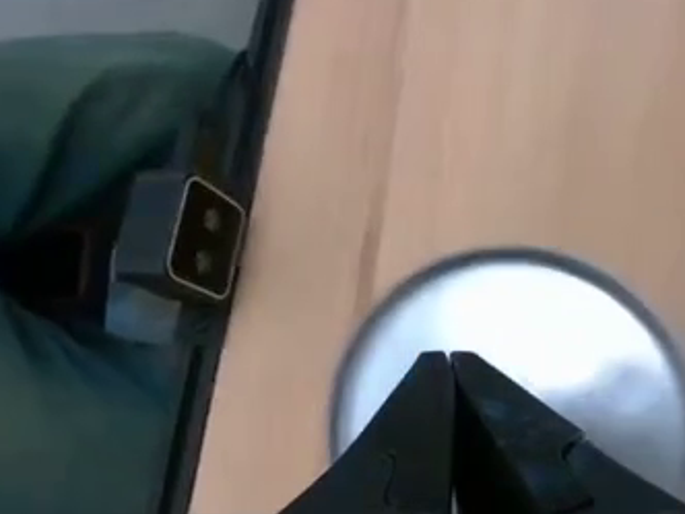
Q: What's the distance to point x=355, y=209 from the camera position?
1. 110.7cm 2. 15.4cm 3. 29.7cm 4. 57.4cm
A: 3
Q: What's the distance to point x=653, y=374 from the camera position?
1. 48.3cm 2. 23.2cm 3. 11.2cm 4. 5.4cm
A: 3
Q: What's the distance to point x=679, y=31 from the camera position?
1. 2.8cm 2. 22.8cm 3. 11.3cm 4. 5.6cm
A: 2
Q: What's the distance to point x=347, y=300 from the camera position?
1. 28.6cm 2. 52.8cm 3. 97.5cm 4. 15.5cm
A: 1
Q: What's the distance to point x=190, y=347 from the camera position?
1. 17.3cm 2. 30.3cm
A: 2
Q: What's the distance to point x=15, y=190 from the camera position?
1. 57.6cm 2. 99.2cm
A: 1
Q: Looking at this photo, what's the depth of point x=541, y=147?
1. 65.1cm 2. 46.2cm 3. 23.2cm 4. 32.8cm
A: 3
